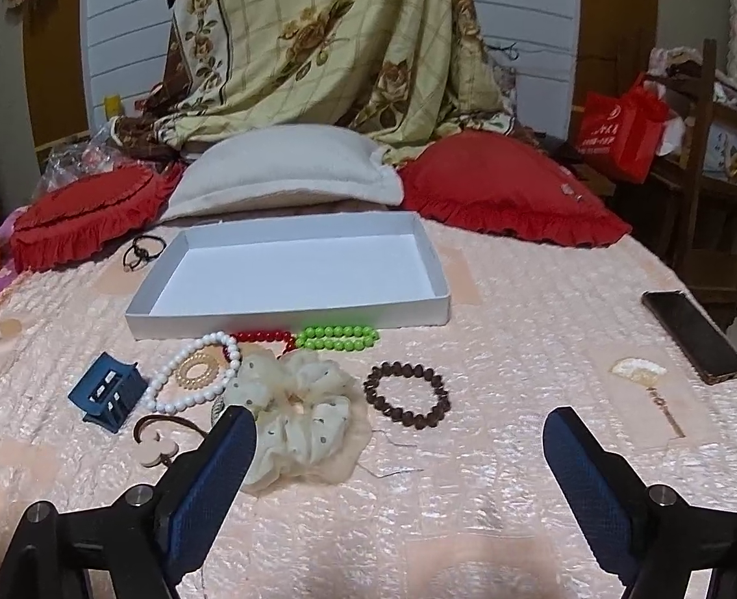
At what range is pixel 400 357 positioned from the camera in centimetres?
36.0

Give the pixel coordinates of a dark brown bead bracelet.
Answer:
[406,395]

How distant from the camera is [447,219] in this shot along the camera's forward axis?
1.959ft

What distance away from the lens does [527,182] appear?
22.62 inches

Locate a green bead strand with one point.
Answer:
(339,337)

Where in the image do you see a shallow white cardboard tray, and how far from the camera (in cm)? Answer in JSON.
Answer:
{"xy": [286, 269], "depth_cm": 48.8}

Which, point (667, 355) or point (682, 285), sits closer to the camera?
point (667, 355)

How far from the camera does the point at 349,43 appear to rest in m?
0.905

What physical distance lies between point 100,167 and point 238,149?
2.133ft

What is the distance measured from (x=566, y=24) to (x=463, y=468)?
143.9 centimetres

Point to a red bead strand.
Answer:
(263, 338)

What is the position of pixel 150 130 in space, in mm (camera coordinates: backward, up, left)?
(-990, 501, 655)

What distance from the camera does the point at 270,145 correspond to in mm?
632

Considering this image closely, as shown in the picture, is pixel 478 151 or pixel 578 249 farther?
pixel 478 151

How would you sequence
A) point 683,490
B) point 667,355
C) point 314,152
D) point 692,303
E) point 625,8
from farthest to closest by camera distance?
point 625,8 > point 314,152 > point 692,303 > point 667,355 > point 683,490

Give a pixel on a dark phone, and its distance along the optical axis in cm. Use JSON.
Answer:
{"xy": [693, 337], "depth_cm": 34.9}

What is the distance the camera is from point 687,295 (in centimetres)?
41.3

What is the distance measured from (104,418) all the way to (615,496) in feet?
1.155

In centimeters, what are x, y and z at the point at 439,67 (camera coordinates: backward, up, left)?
(-98.8, 65.9, -19.2)

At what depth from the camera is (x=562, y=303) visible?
1.392 feet

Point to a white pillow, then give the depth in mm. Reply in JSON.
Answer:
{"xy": [286, 168], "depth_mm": 601}

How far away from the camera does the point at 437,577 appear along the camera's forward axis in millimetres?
193

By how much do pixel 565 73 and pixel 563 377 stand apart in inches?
50.17
